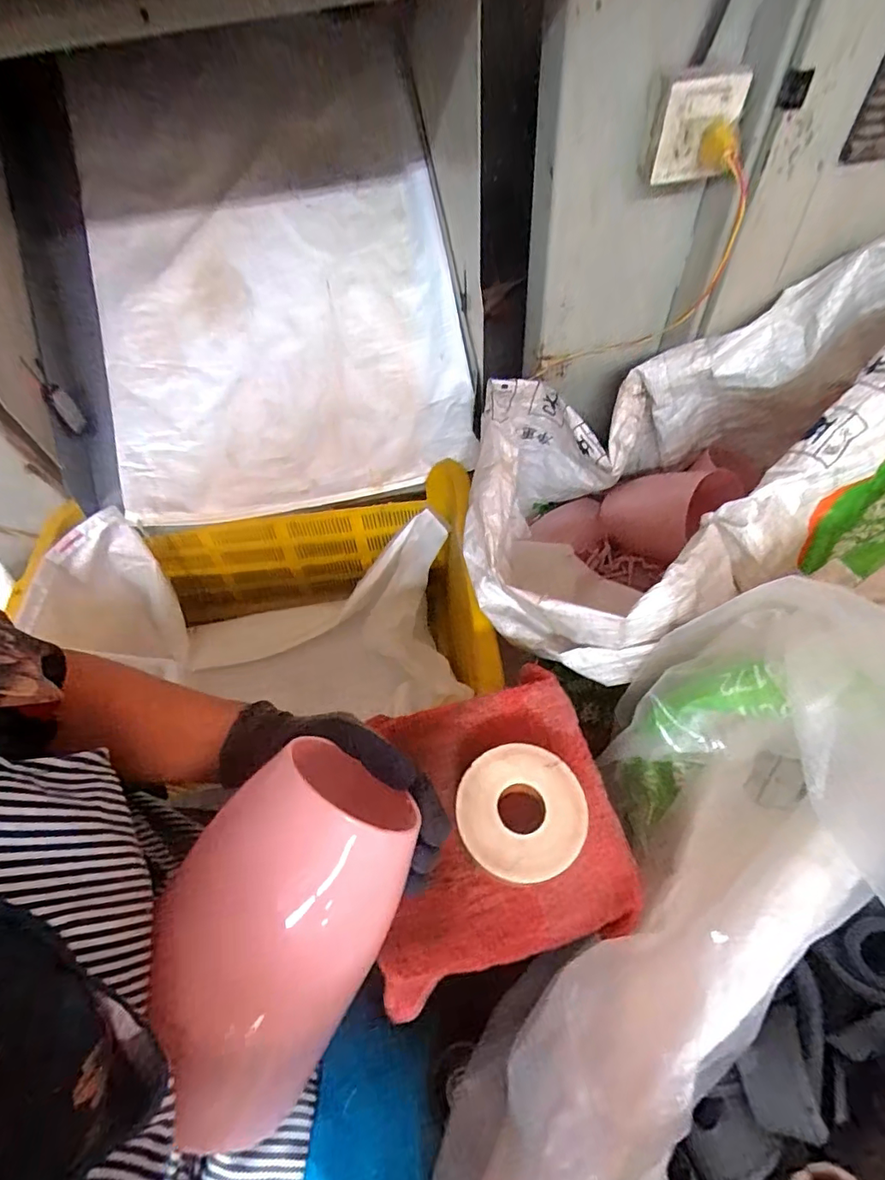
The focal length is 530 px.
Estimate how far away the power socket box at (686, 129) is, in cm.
56.4
